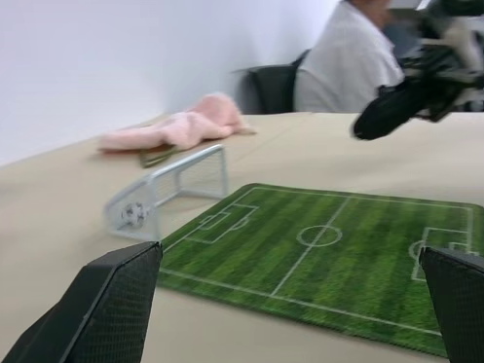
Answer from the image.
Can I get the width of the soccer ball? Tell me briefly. About 2.0 centimeters across.
